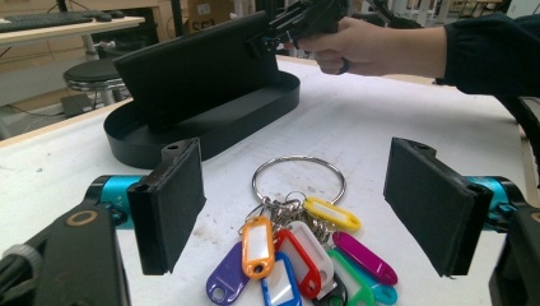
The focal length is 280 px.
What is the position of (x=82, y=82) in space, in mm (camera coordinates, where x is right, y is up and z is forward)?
(-677, 254, 987)

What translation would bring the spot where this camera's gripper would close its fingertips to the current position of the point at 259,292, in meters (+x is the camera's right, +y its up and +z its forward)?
(-0.017, -0.081, 0.060)

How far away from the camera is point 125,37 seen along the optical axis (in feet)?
7.62

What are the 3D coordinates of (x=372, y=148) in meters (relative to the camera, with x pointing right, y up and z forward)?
(0.117, 0.005, 0.317)

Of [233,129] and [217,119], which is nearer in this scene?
[233,129]

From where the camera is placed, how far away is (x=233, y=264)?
181mm

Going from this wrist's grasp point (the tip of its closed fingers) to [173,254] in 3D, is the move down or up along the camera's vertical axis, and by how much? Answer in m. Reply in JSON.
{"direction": "down", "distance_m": 0.022}

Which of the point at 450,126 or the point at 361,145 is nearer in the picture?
the point at 361,145

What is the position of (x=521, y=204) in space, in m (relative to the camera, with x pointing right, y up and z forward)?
(0.067, -0.014, 0.074)

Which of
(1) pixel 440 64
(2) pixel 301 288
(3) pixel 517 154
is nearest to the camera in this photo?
(2) pixel 301 288

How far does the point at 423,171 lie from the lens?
3.34 inches

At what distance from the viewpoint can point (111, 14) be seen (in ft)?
4.88

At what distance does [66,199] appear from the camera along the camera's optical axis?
253 mm

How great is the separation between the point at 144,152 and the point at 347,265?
0.702 ft

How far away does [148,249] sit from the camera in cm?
7.3

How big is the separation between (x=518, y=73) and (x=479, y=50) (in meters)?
0.05

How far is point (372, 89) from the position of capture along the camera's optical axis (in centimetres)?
48.2

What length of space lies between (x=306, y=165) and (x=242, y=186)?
73mm

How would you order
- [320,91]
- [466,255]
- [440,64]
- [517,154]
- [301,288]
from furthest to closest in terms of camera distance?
[320,91], [440,64], [517,154], [301,288], [466,255]

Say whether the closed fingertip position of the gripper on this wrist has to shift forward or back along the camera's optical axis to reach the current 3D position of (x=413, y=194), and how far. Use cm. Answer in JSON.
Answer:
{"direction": "back", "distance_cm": 2.4}

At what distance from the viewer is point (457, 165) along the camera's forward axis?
11.29 inches

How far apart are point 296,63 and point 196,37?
353mm

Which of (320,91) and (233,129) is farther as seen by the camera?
(320,91)

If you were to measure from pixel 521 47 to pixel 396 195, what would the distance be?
0.34 meters

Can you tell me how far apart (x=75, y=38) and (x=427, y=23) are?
265.7 cm

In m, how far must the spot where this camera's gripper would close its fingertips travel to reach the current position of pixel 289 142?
0.22

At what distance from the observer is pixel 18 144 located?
1.119 feet
